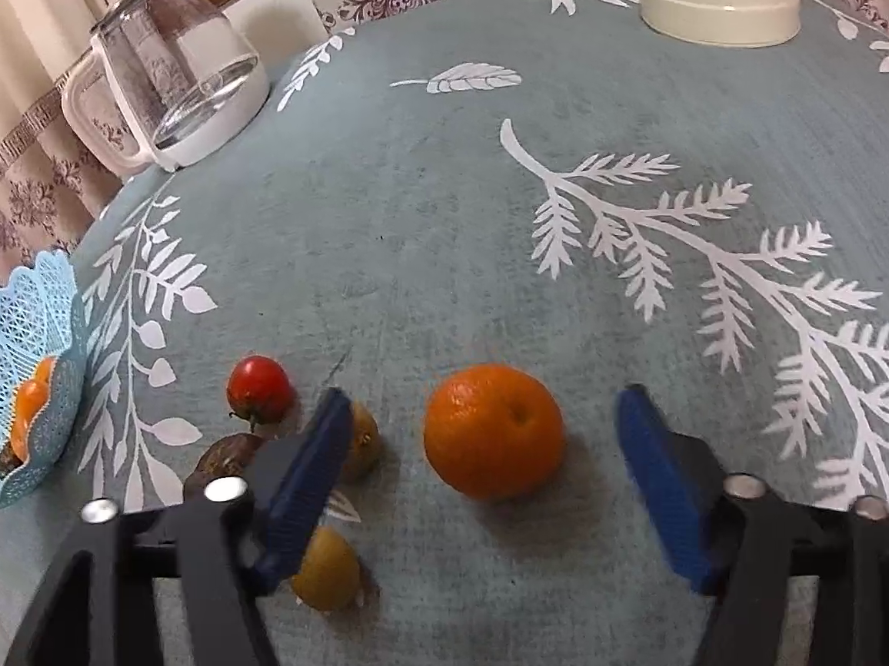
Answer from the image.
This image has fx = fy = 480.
Q: Estimate the distance from the camera to the orange @ <495, 437>. I need it in centimetres.
A: 11.6 cm
Q: the orange @ <495, 437>, width
I need it in centimetres.
A: 3.8 cm
Q: How far is it from the orange @ <495, 437> over to the cherry tomato @ <260, 392> (centimetres)?
A: 10.2 cm
